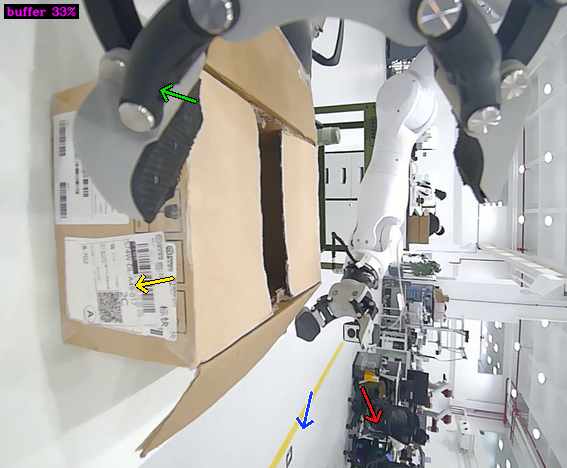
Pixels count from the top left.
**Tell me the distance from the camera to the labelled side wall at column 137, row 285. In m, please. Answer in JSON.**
{"answer_m": 0.25}

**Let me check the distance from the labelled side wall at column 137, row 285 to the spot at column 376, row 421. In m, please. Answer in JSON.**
{"answer_m": 4.77}

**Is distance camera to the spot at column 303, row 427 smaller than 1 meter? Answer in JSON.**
{"answer": false}

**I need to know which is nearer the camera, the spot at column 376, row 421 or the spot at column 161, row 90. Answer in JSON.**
{"answer": "spot at column 161, row 90"}

